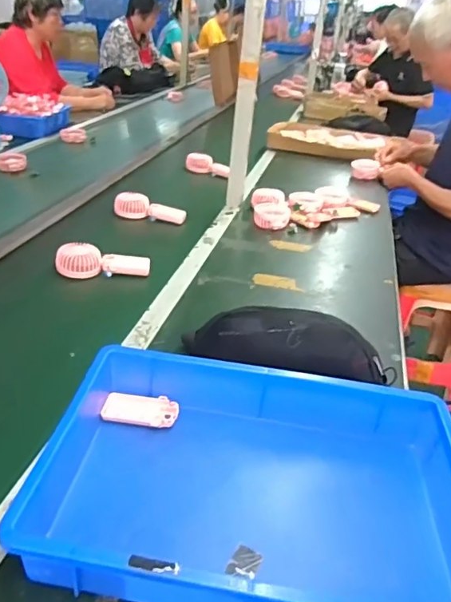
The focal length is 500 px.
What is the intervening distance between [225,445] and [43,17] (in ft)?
7.268

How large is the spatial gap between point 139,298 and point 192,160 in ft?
2.461

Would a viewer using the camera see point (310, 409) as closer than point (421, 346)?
Yes

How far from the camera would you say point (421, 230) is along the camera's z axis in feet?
5.075

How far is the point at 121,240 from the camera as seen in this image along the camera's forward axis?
116.8cm

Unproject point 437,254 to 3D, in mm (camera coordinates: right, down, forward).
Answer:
(640, -140, 1537)

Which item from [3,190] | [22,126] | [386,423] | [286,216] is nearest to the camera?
[386,423]

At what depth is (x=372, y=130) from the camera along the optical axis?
6.800 ft

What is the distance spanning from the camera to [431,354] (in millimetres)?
2016

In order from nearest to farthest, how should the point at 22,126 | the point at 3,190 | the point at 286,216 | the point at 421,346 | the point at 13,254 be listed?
the point at 13,254 → the point at 286,216 → the point at 3,190 → the point at 22,126 → the point at 421,346

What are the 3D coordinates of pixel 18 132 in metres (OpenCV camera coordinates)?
(-0.728, -0.590, 1.727)

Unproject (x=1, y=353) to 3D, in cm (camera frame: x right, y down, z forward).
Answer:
(-40.9, 9.6, 88.9)

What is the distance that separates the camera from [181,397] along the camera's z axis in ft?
2.123

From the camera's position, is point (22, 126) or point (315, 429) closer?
point (315, 429)

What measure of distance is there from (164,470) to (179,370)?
0.124m

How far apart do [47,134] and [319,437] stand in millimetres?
1562

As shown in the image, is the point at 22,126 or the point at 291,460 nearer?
the point at 291,460

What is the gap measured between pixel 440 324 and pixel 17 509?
179.6 cm

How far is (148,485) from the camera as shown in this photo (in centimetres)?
59.0

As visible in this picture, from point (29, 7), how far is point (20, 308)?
1791mm

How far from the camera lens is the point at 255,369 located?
62.6cm

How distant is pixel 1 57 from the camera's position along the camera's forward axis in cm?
205.0

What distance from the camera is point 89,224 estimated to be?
119.3cm
